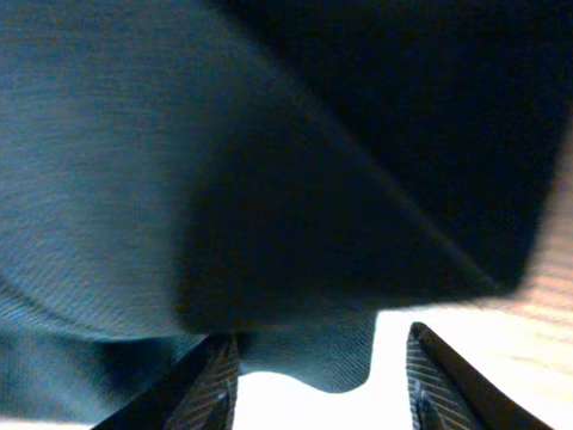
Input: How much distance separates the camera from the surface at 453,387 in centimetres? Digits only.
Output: 6.4
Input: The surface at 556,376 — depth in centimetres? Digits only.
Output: 10.7
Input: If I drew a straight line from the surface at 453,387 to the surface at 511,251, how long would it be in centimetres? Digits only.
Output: 4.8
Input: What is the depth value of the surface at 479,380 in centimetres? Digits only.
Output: 6.5
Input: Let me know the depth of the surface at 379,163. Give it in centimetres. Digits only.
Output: 9.3
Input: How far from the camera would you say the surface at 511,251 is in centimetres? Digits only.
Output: 9.5
